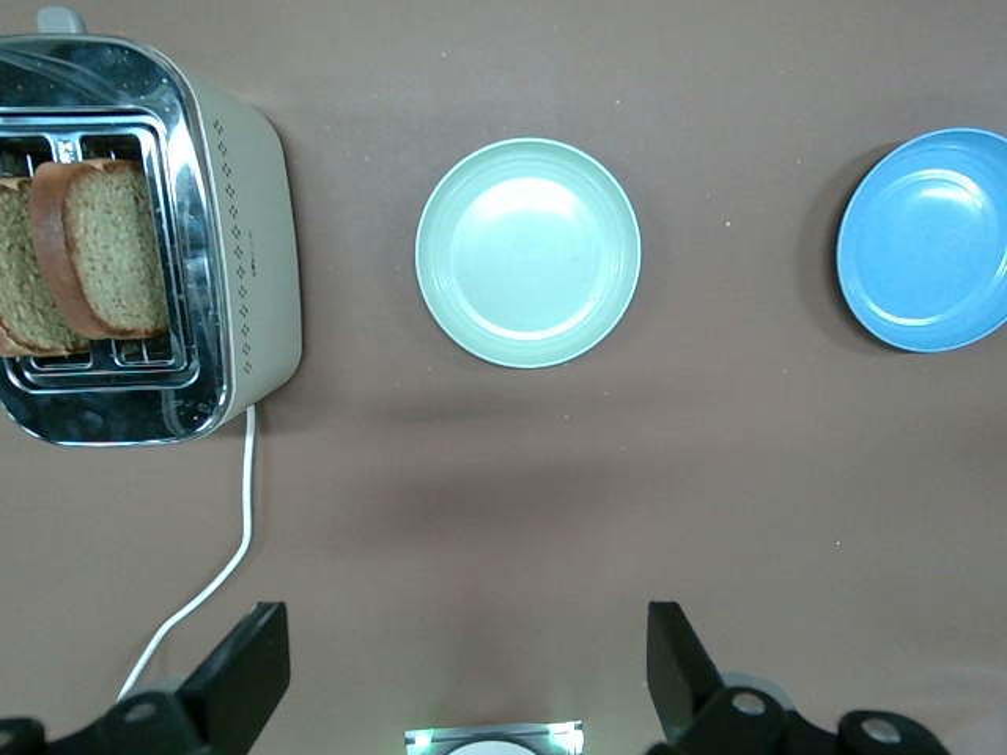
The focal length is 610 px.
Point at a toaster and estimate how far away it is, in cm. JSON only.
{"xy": [82, 95], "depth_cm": 35.1}
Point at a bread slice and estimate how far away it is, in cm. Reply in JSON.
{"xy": [92, 216], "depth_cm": 34.5}
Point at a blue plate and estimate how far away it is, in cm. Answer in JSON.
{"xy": [921, 260], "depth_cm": 56.7}
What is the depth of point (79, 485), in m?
0.593
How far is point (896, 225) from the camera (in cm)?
55.9
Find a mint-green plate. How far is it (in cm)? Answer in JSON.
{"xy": [529, 235], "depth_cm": 55.2}
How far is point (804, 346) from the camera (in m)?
0.590
